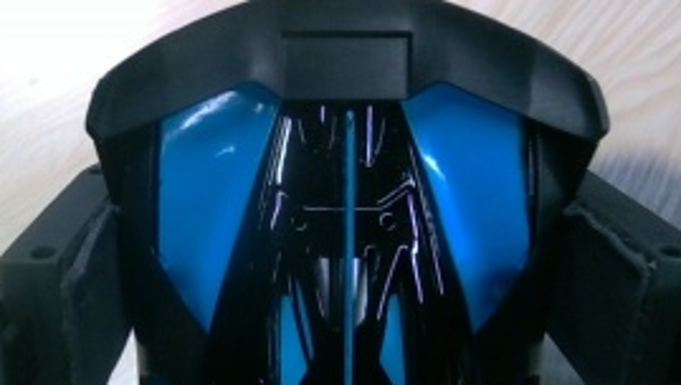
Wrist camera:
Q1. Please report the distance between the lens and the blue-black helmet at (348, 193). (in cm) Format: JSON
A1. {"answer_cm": 7.6}

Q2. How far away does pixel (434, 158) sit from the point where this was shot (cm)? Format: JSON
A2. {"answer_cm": 7.5}

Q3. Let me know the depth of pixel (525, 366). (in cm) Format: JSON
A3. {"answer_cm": 8.4}

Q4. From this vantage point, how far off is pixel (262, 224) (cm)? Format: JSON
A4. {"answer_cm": 7.6}

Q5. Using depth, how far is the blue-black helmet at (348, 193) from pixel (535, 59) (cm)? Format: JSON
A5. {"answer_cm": 3.0}

